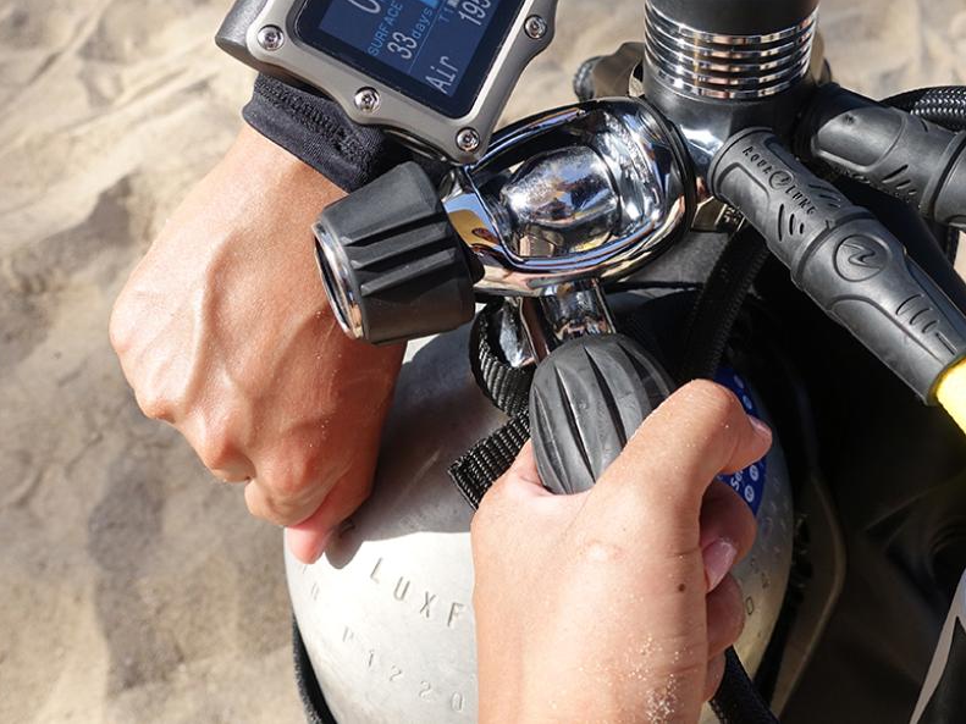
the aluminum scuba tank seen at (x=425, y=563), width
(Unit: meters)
0.165 meters.
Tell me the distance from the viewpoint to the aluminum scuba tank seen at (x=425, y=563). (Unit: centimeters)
64.6 centimeters.
